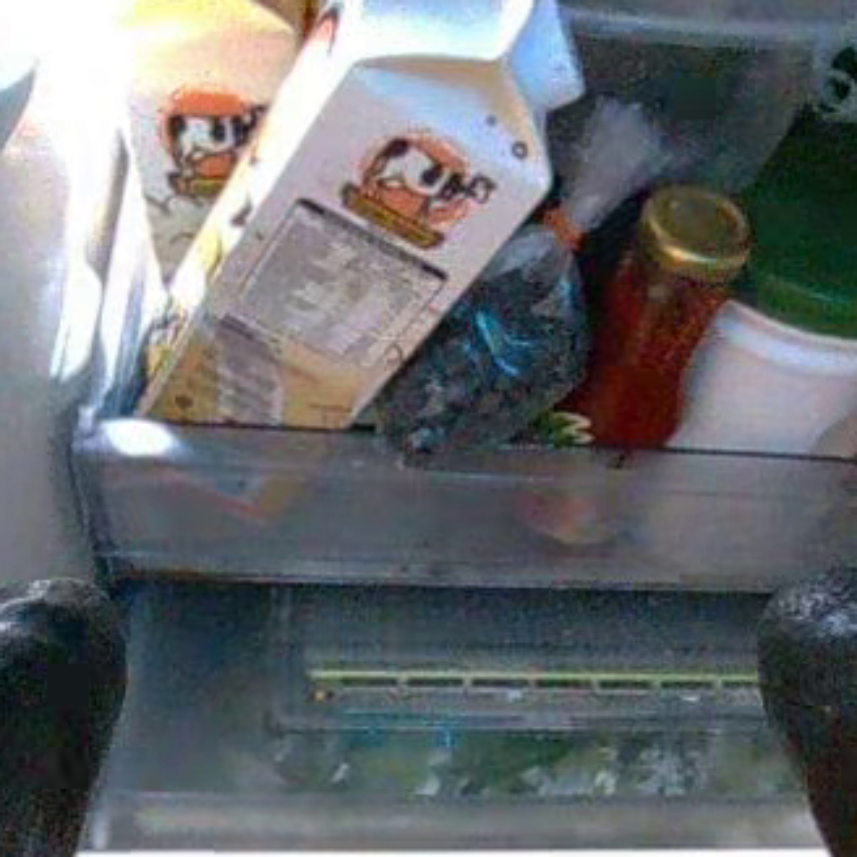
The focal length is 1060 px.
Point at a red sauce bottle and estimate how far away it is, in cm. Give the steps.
Position in the image: (659, 304)
Edges: (608, 444), (710, 192)
Apparent size = √((710 - 608)² + (444 - 192)²) = 272 px
Real size ≈ 9.5 cm
Depth = focal length × real size / apparent size = 1060 × 9.5 / 272 = 37.0 cm
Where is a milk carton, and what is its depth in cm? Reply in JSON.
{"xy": [330, 199], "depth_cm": 30.2}
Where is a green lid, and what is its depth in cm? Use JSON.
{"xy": [826, 322], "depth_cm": 36.0}
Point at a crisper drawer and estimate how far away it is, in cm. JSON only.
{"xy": [536, 727], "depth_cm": 46.3}
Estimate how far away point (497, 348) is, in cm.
35.3
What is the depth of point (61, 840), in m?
0.087
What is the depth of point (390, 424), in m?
0.366
